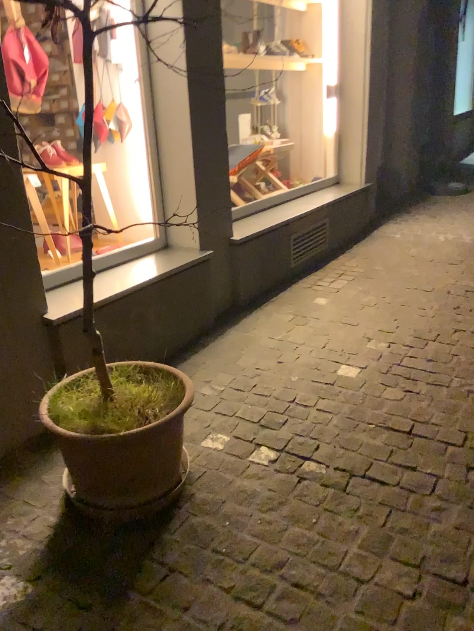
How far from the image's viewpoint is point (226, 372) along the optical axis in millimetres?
2784

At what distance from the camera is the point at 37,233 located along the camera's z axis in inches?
113

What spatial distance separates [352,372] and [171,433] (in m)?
1.16

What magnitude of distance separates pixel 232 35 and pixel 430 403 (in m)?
3.09

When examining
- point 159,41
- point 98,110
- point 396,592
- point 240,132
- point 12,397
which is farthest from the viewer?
point 240,132

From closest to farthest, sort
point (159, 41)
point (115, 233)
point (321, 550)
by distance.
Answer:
point (321, 550) → point (159, 41) → point (115, 233)

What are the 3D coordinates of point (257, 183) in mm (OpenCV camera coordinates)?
(156, -1002, 4475)

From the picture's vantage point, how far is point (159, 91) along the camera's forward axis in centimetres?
298

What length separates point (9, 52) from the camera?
2.84m

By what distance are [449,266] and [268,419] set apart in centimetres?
232

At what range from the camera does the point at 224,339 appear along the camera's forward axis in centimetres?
313

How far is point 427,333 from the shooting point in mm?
3116

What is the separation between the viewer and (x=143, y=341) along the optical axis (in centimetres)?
277

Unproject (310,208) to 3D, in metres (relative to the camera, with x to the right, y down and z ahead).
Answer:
(0.54, -0.79, 4.34)

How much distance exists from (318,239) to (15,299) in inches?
106

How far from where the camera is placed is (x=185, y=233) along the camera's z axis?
321 centimetres

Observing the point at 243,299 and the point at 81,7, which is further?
the point at 243,299

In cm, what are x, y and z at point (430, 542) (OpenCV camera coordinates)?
(57, 67, 175)

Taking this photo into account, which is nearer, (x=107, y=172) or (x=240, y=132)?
(x=107, y=172)

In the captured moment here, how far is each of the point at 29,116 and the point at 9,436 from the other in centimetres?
165

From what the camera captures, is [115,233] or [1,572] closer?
[1,572]

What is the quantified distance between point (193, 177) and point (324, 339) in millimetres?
1084

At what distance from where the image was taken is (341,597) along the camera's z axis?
62.0 inches
